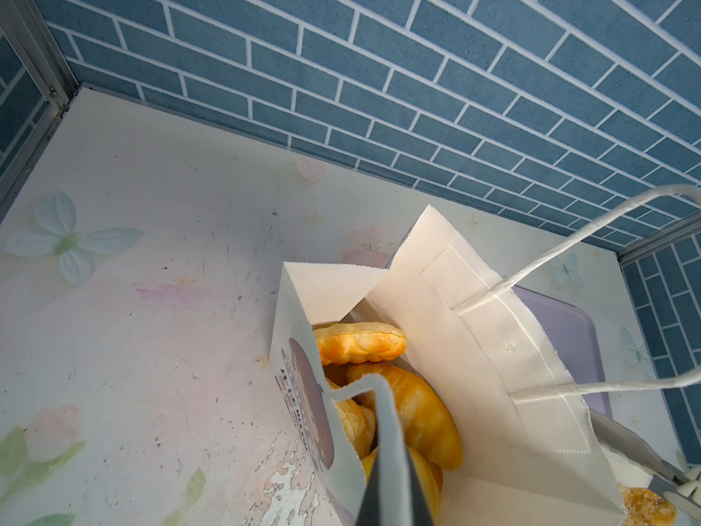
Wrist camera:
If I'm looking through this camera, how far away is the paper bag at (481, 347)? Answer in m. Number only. 0.207
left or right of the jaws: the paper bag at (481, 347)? right
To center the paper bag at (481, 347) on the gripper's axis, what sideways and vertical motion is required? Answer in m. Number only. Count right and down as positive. [0.065, 0.042]
